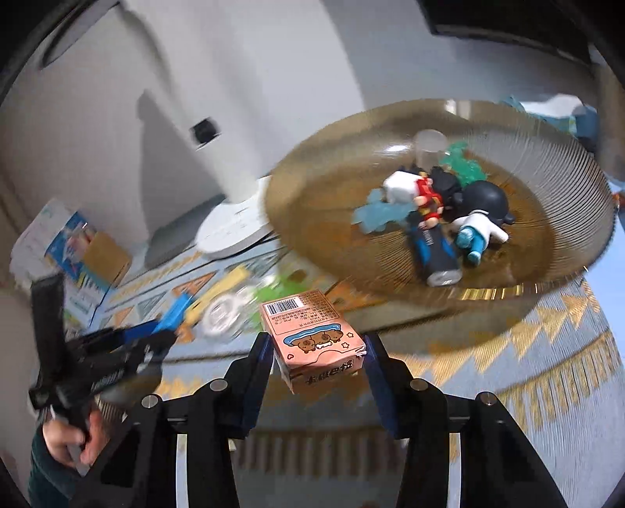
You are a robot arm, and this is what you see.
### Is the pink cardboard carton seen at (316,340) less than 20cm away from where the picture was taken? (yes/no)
yes

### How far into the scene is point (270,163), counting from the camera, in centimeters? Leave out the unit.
35.7

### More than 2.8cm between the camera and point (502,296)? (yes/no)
yes

